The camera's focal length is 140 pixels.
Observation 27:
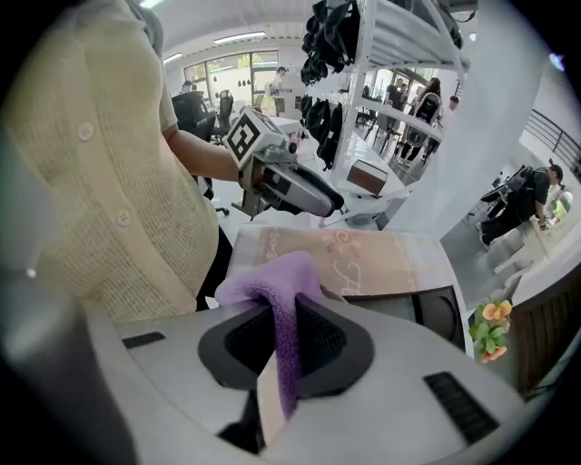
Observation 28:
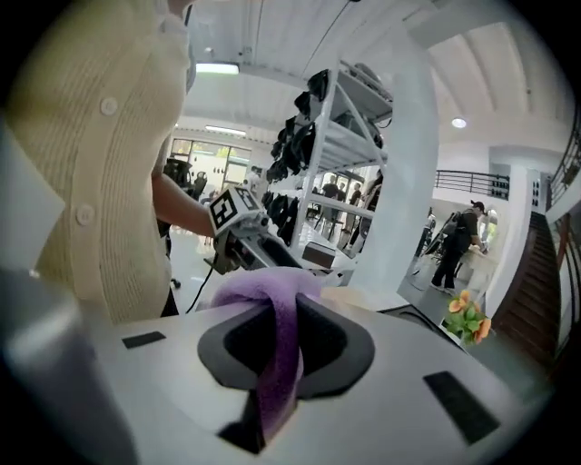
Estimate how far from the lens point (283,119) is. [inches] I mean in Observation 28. approximately 114.2 inches
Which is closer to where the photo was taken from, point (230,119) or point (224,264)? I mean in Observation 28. point (224,264)
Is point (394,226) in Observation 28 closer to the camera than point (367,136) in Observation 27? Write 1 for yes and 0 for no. 1
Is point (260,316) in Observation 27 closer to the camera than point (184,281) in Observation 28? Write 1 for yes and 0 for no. 1
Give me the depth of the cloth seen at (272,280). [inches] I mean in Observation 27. approximately 3.8 inches
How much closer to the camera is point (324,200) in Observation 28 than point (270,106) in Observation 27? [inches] 109.3 inches
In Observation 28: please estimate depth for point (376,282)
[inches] approximately 25.9 inches
